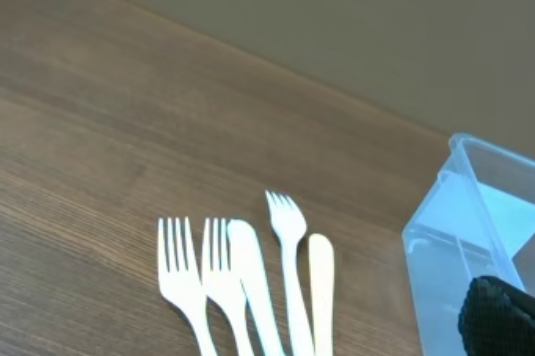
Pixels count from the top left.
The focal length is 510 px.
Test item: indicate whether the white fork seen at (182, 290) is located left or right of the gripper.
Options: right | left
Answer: left
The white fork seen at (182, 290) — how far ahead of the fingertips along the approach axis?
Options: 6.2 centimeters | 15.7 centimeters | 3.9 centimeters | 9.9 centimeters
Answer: 15.7 centimeters
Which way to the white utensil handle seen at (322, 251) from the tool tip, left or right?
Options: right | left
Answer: right
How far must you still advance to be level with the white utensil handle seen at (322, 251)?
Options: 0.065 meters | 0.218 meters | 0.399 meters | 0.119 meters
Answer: 0.218 meters
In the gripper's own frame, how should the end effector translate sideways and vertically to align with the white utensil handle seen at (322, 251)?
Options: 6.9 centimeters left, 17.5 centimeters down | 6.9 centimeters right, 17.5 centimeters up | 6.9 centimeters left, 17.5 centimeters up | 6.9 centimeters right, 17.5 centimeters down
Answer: 6.9 centimeters right, 17.5 centimeters down
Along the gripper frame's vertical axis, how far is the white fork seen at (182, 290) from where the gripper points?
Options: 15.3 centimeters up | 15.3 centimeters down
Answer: 15.3 centimeters down
